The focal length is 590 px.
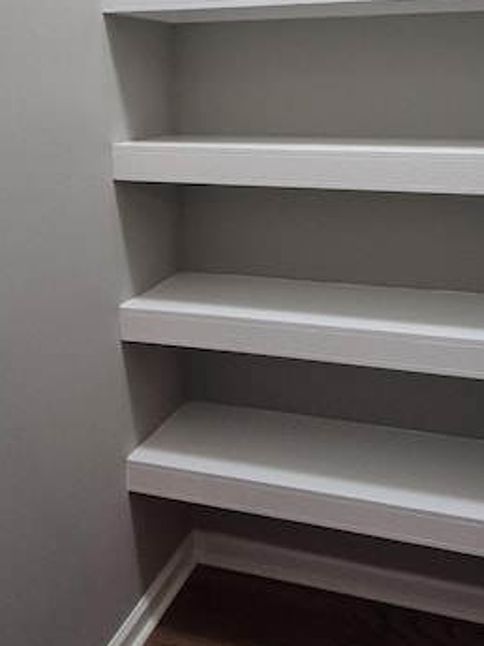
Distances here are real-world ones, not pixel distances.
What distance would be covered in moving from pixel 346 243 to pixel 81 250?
0.60 m

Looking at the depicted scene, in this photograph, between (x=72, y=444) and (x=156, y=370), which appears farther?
(x=156, y=370)

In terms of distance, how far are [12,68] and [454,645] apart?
1.59 metres

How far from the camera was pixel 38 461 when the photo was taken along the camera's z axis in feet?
4.33

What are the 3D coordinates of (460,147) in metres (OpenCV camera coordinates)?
(0.44, -0.36, 1.09)

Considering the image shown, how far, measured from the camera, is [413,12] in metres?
1.10

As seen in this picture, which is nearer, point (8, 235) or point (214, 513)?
point (8, 235)

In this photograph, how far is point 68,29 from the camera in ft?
3.81

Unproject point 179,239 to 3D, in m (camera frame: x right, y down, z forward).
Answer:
(-0.16, -0.25, 1.67)

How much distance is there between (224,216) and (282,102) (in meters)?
0.35

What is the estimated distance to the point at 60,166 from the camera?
4.00 feet

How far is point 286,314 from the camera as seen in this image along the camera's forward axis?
4.41 feet

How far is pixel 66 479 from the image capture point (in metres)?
1.40

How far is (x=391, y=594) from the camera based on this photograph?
5.55 ft

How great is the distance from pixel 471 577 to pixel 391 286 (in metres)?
0.74

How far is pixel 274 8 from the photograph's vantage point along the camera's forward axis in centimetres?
110

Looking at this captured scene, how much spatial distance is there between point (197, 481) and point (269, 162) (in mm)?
751

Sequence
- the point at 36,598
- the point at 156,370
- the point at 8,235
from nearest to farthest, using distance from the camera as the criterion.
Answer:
the point at 8,235 → the point at 36,598 → the point at 156,370

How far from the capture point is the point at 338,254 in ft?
4.90

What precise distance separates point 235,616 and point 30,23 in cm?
147

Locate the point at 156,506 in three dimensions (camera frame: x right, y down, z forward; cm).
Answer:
(-18, 41, 175)

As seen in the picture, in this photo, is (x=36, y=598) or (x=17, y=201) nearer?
(x=17, y=201)

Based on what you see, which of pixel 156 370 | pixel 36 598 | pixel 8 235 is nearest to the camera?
pixel 8 235
